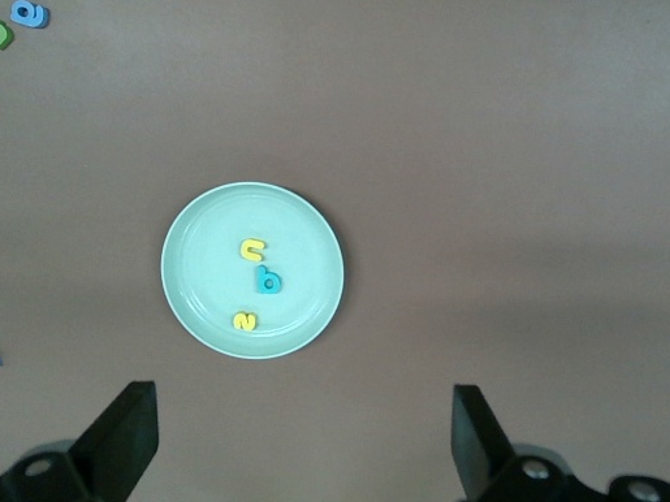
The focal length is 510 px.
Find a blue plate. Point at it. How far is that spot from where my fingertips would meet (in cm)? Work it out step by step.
Where the fingertips would meet: pixel (309, 396), depth ≈ 16.4 cm
Blue plate: pixel (216, 281), depth ≈ 56.7 cm
Forward = object depth - fingertip depth = 56.7 - 16.4 = 40.3 cm
Right of the fingertips ≈ -13.1 cm
Down from the fingertips ≈ 1.8 cm
Distance = √(forward² + right² + down²) = √(40.3² + (-13.1)² + 1.8²) = 42.4 cm
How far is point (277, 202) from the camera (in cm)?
54.5
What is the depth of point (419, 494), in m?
0.615
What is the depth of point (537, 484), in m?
0.100
